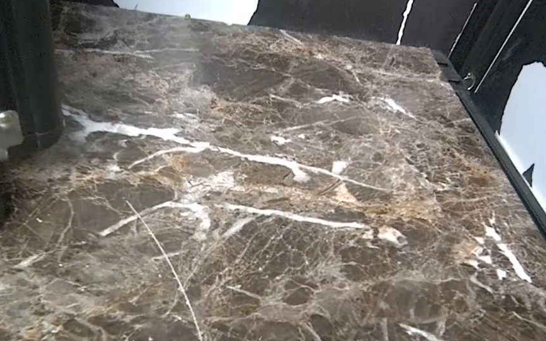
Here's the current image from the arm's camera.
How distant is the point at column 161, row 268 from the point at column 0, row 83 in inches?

about 3.8 inches

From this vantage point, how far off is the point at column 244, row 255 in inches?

about 8.6 inches

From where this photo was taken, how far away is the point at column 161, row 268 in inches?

about 7.9 inches

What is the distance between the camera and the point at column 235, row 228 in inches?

about 9.0 inches

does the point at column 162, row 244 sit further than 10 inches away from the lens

no

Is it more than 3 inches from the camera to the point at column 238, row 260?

yes

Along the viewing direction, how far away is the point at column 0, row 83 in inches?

about 6.3 inches

